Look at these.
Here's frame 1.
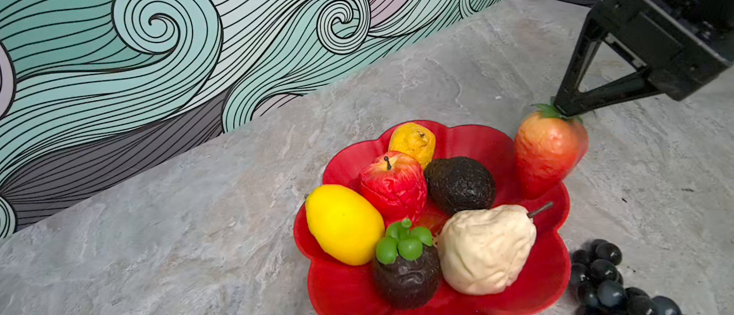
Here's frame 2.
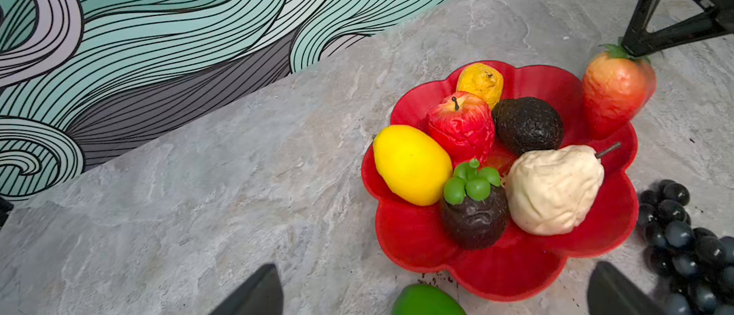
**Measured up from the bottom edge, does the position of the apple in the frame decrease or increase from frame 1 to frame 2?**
increase

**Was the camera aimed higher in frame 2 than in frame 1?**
no

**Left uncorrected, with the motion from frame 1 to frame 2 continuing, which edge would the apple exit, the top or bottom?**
top

